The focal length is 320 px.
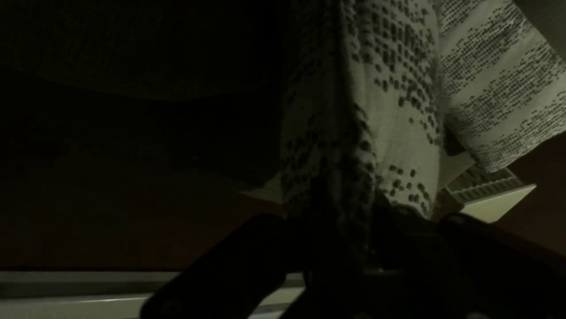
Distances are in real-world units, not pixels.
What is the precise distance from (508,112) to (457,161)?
9.18 inches

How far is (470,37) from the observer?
0.72 meters

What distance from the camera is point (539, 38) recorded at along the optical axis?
0.72 m

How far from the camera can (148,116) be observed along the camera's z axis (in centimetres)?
35.2

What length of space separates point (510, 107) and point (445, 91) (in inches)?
5.77

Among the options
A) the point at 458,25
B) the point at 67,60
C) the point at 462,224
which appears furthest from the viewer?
the point at 458,25

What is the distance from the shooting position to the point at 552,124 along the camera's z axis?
0.75m

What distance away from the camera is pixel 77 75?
263mm

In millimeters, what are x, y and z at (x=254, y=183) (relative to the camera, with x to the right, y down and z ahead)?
(-38, 27, 406)

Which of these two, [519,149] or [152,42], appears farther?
[519,149]

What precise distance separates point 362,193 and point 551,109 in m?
0.84

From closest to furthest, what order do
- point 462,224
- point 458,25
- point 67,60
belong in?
1. point 462,224
2. point 67,60
3. point 458,25

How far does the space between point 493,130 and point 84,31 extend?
83.3cm

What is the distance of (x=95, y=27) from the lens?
9.78 inches

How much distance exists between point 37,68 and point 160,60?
0.296ft

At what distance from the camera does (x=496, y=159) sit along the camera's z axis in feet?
2.63

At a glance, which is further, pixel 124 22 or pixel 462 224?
pixel 124 22

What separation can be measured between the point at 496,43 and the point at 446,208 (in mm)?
715

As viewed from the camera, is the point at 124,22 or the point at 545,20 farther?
the point at 545,20

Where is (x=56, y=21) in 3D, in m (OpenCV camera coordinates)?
(-0.164, -0.100, 0.233)

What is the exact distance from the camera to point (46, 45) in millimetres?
238

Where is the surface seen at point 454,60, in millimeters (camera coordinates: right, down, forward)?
(384, -228, 735)

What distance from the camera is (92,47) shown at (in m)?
0.25
